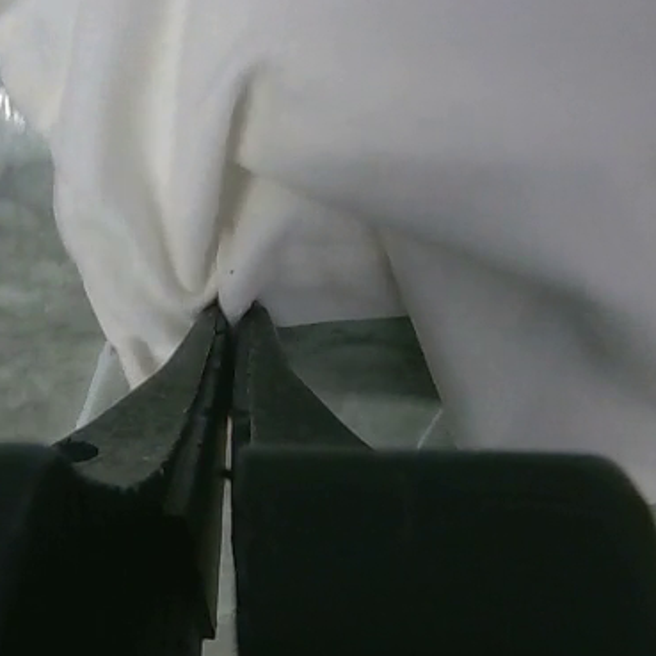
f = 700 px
Prompt: How close are the fingertips to the cream cloth at (x=477, y=47), distance-wise?
A: 1.9 centimeters B: 7.3 centimeters C: 3.7 centimeters
Response: B

